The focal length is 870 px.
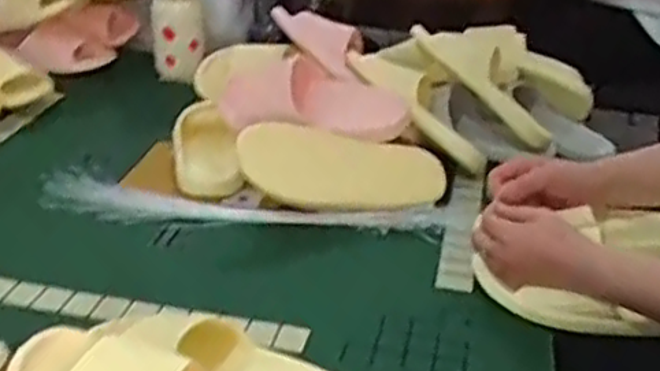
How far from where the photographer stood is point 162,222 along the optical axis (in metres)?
1.062

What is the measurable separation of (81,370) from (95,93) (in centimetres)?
91.2

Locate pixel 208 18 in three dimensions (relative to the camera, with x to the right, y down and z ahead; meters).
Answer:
(-0.234, -0.323, 1.688)

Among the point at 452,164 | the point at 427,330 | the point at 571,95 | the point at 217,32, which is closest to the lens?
the point at 427,330

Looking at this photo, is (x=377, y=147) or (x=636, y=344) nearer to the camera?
(x=636, y=344)

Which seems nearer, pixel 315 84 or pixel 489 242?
pixel 489 242

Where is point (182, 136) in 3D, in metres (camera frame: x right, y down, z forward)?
(-0.215, -0.072, 1.269)

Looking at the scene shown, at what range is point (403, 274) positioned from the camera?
3.212 feet

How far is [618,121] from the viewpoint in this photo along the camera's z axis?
192.6cm

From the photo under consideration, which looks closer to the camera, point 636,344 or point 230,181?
point 636,344

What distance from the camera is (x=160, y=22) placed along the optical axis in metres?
1.532

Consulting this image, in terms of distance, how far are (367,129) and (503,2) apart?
0.513 metres

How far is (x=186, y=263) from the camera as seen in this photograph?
100.2 cm

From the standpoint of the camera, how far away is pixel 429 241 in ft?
3.363

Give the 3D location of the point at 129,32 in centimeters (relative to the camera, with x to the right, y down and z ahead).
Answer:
(-37.8, -28.9, 164.4)

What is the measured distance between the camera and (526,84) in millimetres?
1357

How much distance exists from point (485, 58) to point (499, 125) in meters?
0.108

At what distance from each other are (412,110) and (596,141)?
353mm

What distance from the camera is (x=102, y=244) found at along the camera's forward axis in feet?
3.379

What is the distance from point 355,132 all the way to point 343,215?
0.171 meters

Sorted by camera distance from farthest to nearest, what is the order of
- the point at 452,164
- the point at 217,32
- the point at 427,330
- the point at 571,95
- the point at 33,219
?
1. the point at 217,32
2. the point at 571,95
3. the point at 452,164
4. the point at 33,219
5. the point at 427,330

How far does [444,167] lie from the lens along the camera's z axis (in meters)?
1.151

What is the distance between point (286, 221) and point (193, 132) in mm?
272
